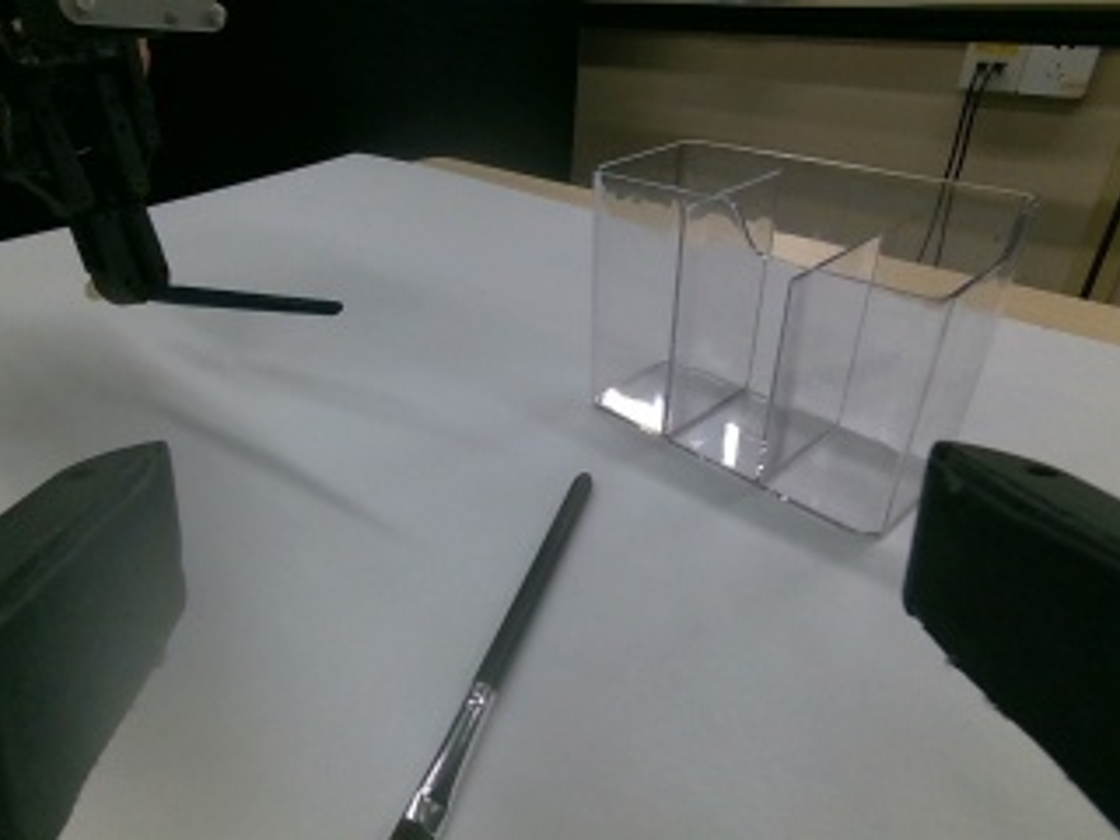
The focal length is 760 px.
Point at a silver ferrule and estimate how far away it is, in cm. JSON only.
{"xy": [442, 761], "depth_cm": 18.5}
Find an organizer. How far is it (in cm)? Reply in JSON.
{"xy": [803, 274], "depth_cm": 22.3}
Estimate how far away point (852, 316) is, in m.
0.219
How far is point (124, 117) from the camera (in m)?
0.314
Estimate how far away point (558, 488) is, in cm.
28.0
